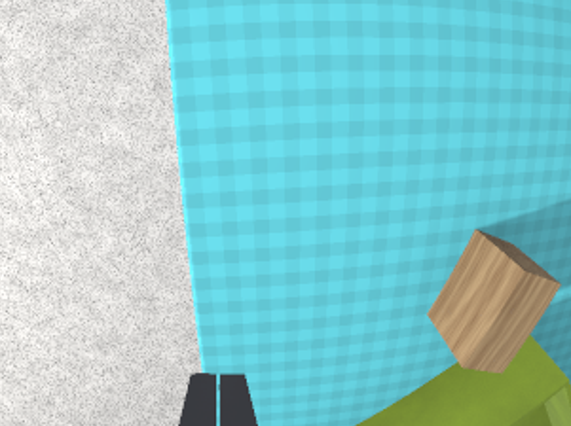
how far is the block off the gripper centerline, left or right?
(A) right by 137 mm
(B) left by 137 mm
(A)
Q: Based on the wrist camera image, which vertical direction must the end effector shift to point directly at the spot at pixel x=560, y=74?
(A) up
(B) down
(A)
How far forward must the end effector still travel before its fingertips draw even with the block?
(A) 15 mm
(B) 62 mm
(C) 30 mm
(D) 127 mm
(B)
